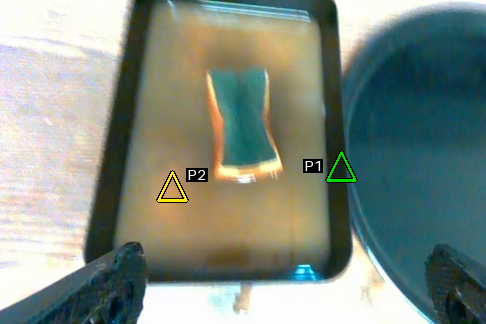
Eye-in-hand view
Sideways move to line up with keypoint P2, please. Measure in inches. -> left: 3.8 inches
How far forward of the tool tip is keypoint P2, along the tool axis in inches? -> 6.0 inches
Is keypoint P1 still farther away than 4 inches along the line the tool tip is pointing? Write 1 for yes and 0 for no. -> 1
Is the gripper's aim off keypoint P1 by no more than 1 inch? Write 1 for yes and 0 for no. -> 0
